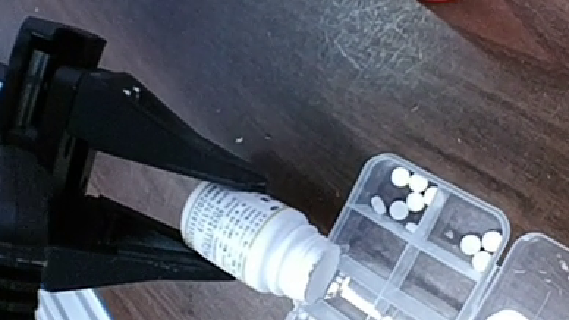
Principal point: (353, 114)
**Question:** Tell me the coordinates of the bottle in the camera's frame of reference, where the axes are x right, y down, z forward, in millimeters.
**Answer:** [-34, 43, 165]

**Question:** where is the pills relative to the camera? answer as x, y, z in millimeters, using x right, y down, z forward.
**Answer:** [26, 37, 205]

